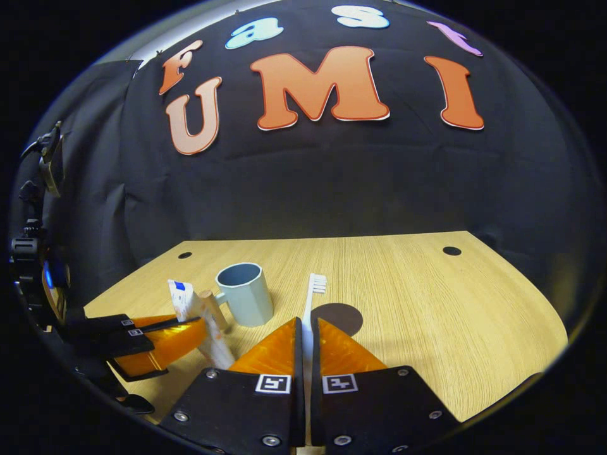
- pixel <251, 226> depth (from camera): 687 millimeters
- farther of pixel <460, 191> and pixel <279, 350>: Pixel <460, 191>
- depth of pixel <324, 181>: 546 millimeters
